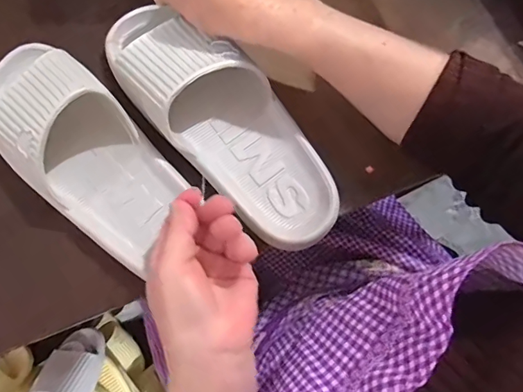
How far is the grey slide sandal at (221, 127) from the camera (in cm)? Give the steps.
Edge pixels: (128, 13), (330, 230)
True size ≈ 25.4 cm
Apparent size = √((330 - 128)² + (230 - 13)²) = 296 px
Focal length ≈ 450 px
Distance from the camera = focal length · true size / apparent size = 450 · 25.4 / 296 = 38.6 cm
